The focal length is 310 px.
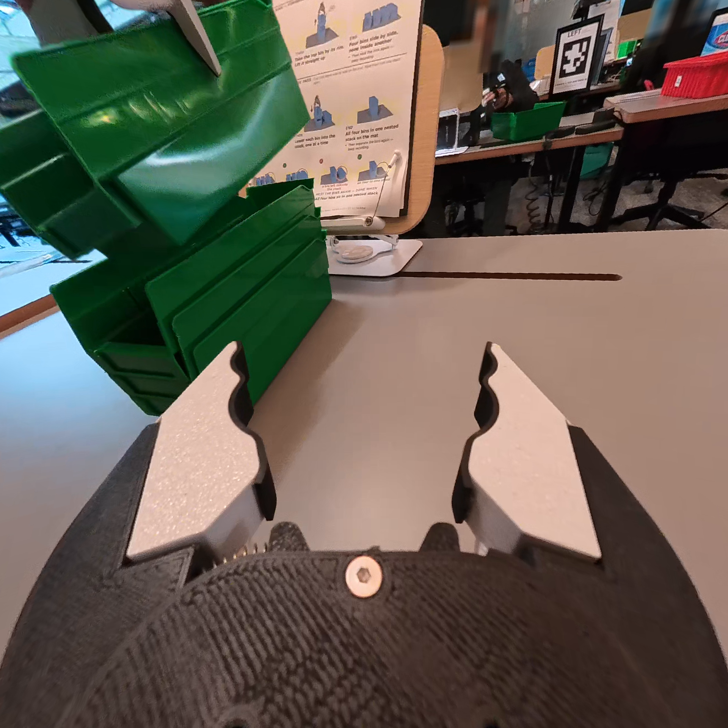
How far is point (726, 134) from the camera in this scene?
1107mm

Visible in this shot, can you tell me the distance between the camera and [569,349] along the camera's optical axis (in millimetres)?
313

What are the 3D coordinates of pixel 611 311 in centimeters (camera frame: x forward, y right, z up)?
(34.8, 28.2, 6.0)

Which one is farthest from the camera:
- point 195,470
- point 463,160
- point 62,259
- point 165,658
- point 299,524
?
point 463,160

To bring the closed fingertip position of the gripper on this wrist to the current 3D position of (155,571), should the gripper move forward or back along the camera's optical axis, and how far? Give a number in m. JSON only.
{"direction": "back", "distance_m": 0.099}

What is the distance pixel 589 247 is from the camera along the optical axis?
1.564 feet

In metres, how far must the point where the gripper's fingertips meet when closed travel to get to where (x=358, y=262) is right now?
0.467

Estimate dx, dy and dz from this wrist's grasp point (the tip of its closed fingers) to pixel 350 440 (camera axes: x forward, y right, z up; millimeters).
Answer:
(119, -12, -83)

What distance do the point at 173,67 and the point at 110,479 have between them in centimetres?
28.7

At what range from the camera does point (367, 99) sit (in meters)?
0.407

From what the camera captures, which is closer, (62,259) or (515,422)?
(515,422)

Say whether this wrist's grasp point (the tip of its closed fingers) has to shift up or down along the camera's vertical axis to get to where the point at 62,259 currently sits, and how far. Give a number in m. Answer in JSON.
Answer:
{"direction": "up", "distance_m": 0.319}

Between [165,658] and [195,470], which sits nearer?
[165,658]

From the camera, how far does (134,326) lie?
0.284m

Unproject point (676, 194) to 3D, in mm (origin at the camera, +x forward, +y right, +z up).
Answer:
(2402, 2459, 1331)

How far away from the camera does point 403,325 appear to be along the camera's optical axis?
0.399 metres

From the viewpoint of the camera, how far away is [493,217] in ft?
5.790

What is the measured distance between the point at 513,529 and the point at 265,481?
0.055 m

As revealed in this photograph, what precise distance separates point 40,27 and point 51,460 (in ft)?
1.196

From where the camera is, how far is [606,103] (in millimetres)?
1512

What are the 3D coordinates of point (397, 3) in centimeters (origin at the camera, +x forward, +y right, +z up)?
(37.2, 4.0, 43.9)

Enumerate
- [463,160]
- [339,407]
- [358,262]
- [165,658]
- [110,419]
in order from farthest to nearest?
[463,160] → [358,262] → [110,419] → [339,407] → [165,658]

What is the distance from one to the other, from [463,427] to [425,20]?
170.0 cm

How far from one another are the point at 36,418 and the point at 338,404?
0.382m

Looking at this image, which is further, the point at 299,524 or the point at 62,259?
the point at 62,259

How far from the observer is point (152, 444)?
0.255 ft

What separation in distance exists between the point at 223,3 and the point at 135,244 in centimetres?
20.9
